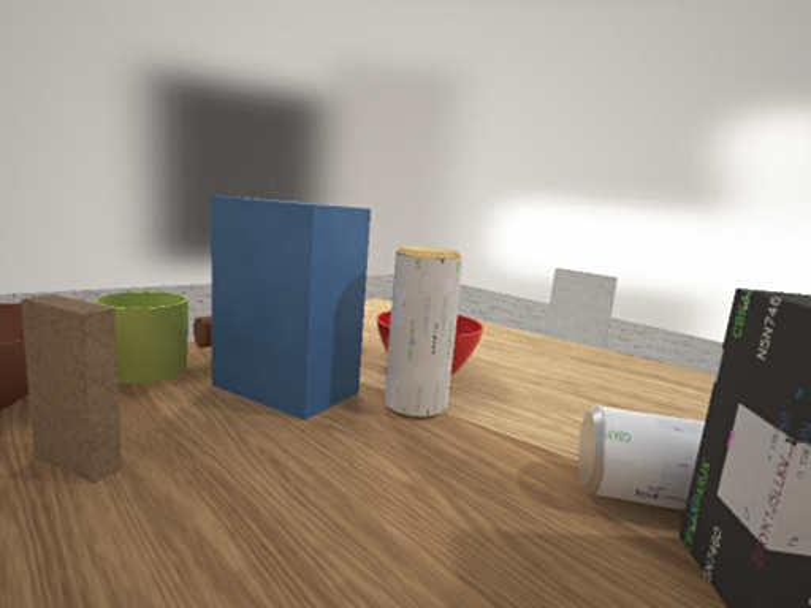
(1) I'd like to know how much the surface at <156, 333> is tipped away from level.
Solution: 89°
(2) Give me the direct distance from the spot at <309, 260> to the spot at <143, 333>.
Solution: 0.171 m
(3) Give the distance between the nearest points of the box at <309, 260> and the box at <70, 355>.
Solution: 0.114 m
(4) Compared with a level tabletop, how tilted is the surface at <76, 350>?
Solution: 90°
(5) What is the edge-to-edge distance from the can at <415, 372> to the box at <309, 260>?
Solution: 0.028 m
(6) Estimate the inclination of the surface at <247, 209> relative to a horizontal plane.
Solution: 90°
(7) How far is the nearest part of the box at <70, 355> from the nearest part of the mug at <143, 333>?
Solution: 0.103 m
